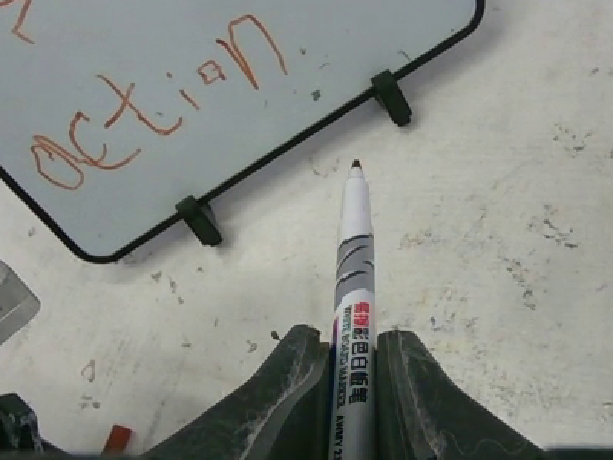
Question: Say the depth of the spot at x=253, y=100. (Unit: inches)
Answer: around 15.9 inches

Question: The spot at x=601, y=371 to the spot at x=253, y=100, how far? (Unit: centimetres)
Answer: around 24.5 centimetres

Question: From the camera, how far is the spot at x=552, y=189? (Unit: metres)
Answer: around 0.352 metres

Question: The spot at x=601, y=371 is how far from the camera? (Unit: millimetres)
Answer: around 299 millimetres

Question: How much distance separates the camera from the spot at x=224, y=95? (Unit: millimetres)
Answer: around 400 millimetres

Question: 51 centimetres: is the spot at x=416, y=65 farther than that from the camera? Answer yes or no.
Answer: no

